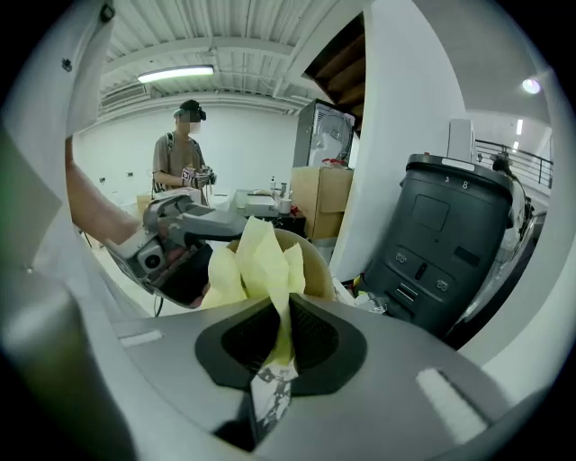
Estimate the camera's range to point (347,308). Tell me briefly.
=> Somewhere near 7.6 cm.
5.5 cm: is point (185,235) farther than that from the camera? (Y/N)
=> Y
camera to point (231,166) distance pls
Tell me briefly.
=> Close to 265.7 cm.
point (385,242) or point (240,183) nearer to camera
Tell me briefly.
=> Point (385,242), by the look of it.
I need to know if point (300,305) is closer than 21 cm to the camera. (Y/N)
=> Y
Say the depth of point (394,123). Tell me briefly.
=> Estimated at 56.1 cm.
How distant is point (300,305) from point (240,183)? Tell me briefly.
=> Roughly 312.6 cm in a straight line.
